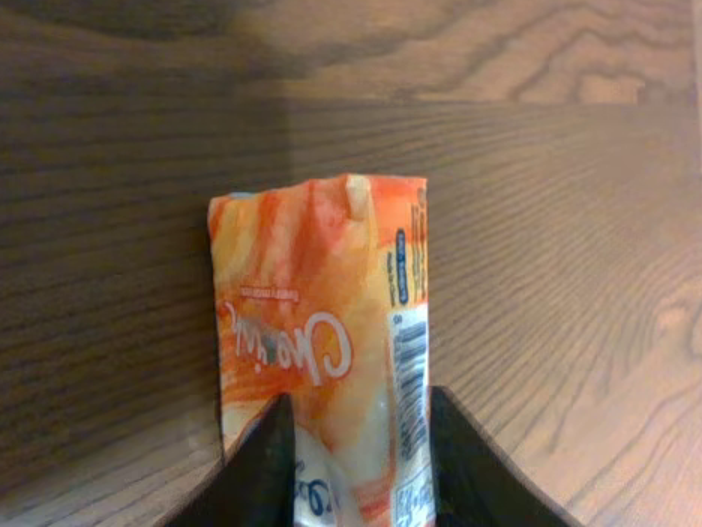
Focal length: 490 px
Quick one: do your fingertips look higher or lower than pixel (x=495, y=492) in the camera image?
Higher.
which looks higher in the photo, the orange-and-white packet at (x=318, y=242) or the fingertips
The orange-and-white packet at (x=318, y=242).
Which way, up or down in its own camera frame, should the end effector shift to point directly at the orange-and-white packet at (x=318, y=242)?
Up.
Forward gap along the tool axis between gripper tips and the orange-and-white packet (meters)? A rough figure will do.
0.01 metres.
